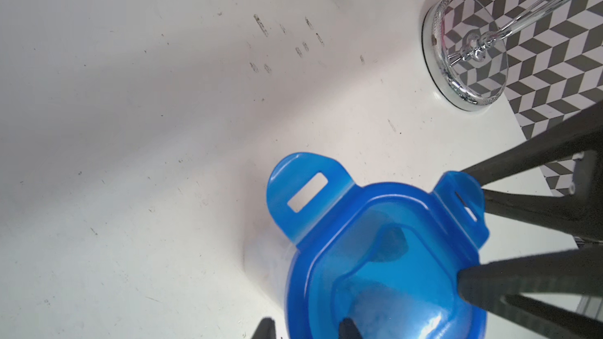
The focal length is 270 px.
The distance from the gripper fingertips to the lid at [387, 268] is what? 44 millimetres
